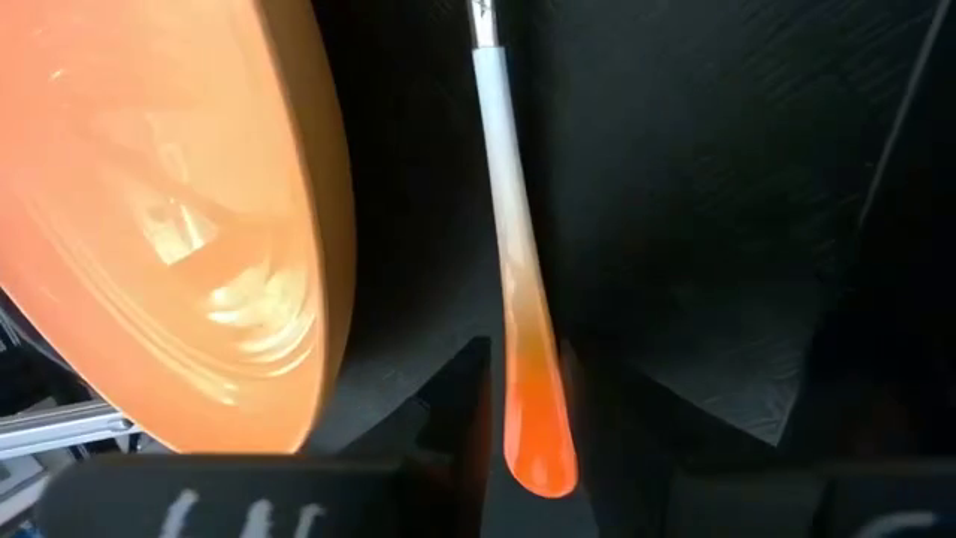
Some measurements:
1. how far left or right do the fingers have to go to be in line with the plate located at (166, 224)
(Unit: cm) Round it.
left 12 centimetres
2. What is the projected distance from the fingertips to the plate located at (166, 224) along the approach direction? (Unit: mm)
approximately 74 millimetres
